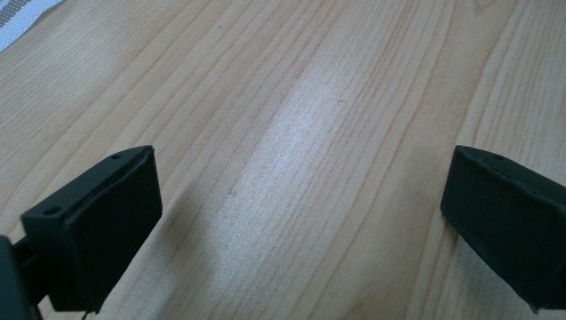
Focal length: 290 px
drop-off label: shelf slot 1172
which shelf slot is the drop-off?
The drop-off is shelf slot 1172.
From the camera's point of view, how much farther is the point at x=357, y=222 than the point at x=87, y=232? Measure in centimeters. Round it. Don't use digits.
Four centimetres.
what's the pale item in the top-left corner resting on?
It's resting on the light brown tabletop.
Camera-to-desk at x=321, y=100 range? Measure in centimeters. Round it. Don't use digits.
Twelve centimetres.
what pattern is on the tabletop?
It has long grain lines running diagonally across it.
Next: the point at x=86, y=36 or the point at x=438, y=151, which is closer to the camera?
The point at x=438, y=151.
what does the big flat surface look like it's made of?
wood or wood-look laminate
